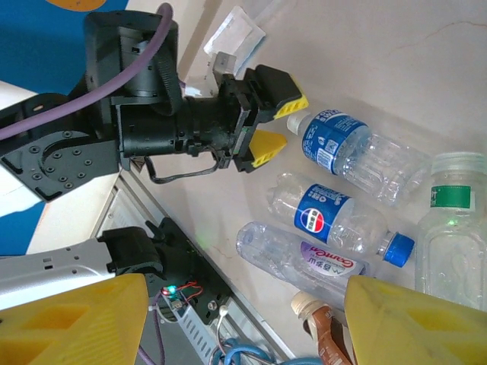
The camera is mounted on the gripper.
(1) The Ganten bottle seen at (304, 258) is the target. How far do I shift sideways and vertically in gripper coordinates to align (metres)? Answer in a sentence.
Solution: The alignment correction needed for the Ganten bottle seen at (304, 258) in gripper coordinates is 0.063 m to the right and 0.141 m down.
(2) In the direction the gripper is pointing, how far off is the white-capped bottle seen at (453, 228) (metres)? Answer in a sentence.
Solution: The forward distance from the fingertips along the approach axis to the white-capped bottle seen at (453, 228) is 0.129 m.
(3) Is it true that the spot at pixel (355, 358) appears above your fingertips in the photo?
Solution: No.
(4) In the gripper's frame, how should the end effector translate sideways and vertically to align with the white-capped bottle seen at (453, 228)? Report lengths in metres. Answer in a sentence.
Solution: The sideways and vertical offset from the gripper's axis to the white-capped bottle seen at (453, 228) is 0.168 m to the right and 0.068 m down.
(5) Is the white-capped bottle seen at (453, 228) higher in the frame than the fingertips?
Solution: Yes.
